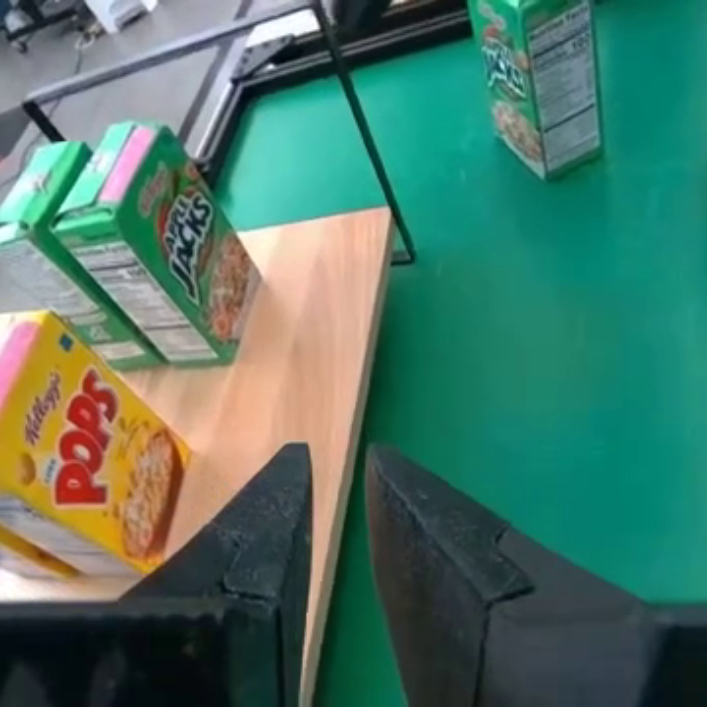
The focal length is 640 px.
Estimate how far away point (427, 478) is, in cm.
9.0
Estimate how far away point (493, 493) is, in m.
0.31
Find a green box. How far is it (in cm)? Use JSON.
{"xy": [535, 32], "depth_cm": 34.1}
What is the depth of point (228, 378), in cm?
36.9
